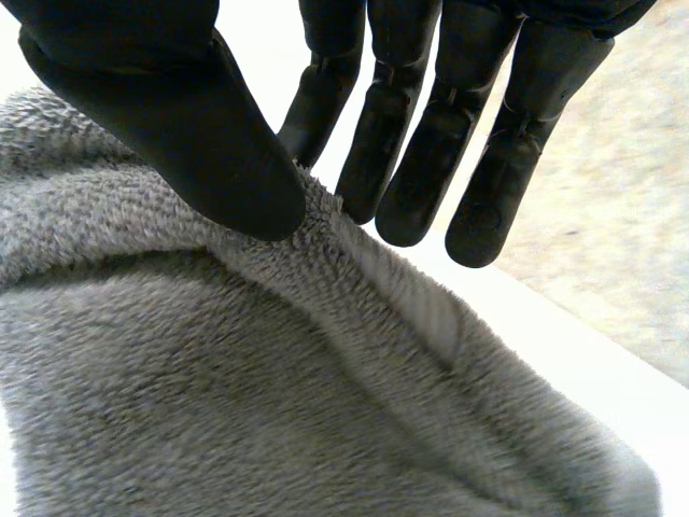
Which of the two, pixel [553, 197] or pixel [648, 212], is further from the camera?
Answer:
Pixel [553, 197] is further away.
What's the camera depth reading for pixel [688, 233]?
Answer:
Its depth is about 48.0 centimeters.
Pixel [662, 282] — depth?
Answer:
Close to 49.4 centimeters.
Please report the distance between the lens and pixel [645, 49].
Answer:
It's 53.2 centimeters away.
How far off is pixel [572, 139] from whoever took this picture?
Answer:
Somewhere near 59.5 centimeters.
